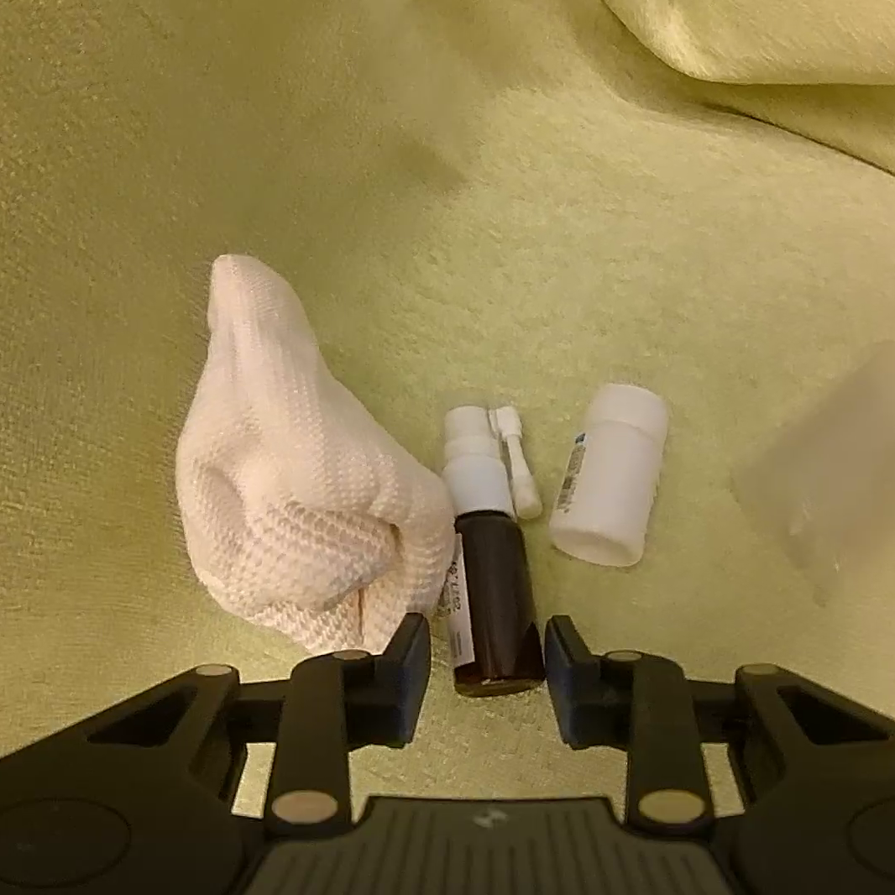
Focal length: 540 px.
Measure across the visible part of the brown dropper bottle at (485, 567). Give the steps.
Real size ~ 7.7 cm
Opposite edges: (465, 407), (501, 693)
Apparent size = sqrt((501 - 465)**2 + (693 - 407)**2) = 288 px
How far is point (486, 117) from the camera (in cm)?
17.2
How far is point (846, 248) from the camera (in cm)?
15.5
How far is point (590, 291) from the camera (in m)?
0.16
